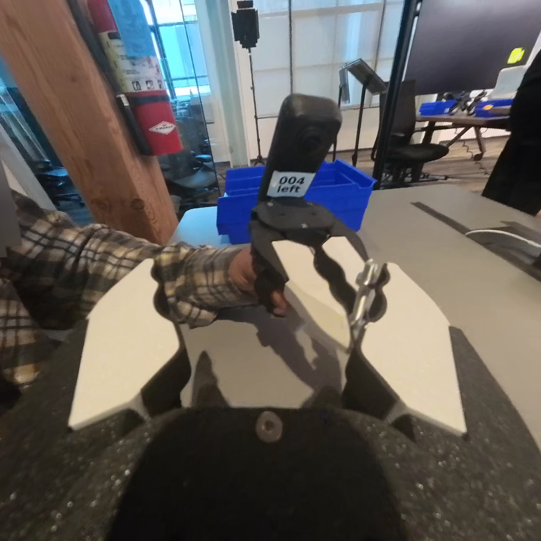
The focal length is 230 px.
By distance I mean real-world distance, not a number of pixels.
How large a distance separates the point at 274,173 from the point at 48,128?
668 millimetres

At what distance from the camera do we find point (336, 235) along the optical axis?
19.4 cm

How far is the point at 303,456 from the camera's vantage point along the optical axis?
45 millimetres

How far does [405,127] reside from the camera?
220.5 cm

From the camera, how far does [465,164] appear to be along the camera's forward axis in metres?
3.43

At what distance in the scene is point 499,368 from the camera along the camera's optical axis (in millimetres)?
223

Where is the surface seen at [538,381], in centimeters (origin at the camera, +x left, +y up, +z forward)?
(-24.8, -10.3, 21.0)

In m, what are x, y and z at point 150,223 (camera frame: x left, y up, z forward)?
(0.355, 0.139, 0.673)

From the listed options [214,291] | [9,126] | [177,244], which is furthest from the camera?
[9,126]

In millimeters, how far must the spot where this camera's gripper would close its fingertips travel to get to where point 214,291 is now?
138

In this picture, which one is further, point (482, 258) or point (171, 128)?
point (171, 128)

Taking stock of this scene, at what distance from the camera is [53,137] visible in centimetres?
53.8

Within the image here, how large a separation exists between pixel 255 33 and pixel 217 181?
188.0cm

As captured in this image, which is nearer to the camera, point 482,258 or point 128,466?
point 128,466

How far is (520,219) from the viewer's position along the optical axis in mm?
455

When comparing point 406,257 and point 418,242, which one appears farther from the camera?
point 418,242

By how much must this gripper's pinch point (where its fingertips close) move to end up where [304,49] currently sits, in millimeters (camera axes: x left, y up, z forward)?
(-579, 3730, 3697)

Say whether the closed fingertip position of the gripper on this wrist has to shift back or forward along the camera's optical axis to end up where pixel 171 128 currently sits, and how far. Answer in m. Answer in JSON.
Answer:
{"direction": "forward", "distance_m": 0.459}

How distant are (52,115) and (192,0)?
441.3 cm

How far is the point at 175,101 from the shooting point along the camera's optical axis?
3503mm

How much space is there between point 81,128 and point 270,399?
70.8 cm

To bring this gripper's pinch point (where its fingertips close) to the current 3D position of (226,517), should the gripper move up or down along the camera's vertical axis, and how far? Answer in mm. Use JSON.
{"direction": "down", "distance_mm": 51}

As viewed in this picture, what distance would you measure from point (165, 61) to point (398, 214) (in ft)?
15.69

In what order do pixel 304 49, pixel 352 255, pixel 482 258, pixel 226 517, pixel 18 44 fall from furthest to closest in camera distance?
pixel 304 49 → pixel 18 44 → pixel 482 258 → pixel 352 255 → pixel 226 517

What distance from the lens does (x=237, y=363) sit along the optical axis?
24.9cm

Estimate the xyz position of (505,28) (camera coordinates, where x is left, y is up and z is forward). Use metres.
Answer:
(-2.951, 3.040, 2.856)

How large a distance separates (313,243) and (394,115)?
1.20 metres
